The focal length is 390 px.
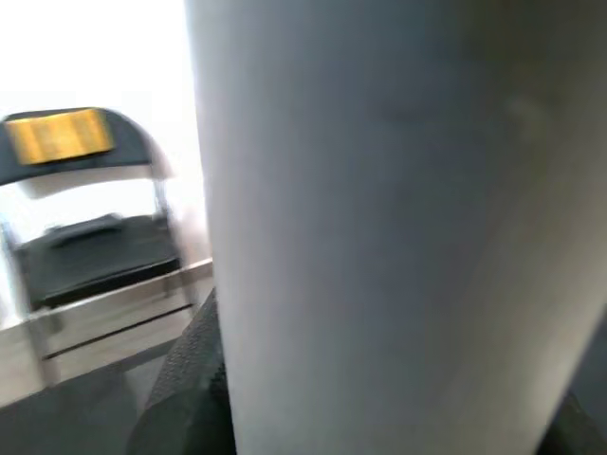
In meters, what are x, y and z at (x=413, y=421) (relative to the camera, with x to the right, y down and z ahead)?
(0.017, 0.030, 0.059)

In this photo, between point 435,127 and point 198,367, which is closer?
point 435,127

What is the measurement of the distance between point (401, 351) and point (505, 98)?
0.115 feet

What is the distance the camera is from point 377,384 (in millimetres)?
57

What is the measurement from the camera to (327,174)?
4.6cm

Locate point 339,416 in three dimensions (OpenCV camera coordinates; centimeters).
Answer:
(0.5, 3.0, 6.0)

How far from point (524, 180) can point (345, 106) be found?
0.074ft

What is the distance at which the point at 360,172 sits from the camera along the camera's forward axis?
45 mm

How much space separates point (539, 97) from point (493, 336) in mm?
31

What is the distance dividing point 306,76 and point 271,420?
0.05m

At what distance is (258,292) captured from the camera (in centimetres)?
5.6

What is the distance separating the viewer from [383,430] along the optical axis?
0.06m

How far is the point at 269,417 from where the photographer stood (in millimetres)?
64

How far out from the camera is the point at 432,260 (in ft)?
0.16

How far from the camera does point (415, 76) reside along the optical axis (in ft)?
0.14

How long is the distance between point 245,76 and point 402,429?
5.7 centimetres

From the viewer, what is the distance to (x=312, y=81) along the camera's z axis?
0.04 metres

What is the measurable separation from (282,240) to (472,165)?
25 mm

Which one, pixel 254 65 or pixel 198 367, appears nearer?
pixel 254 65

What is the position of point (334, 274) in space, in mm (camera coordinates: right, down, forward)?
(4, 6, 51)
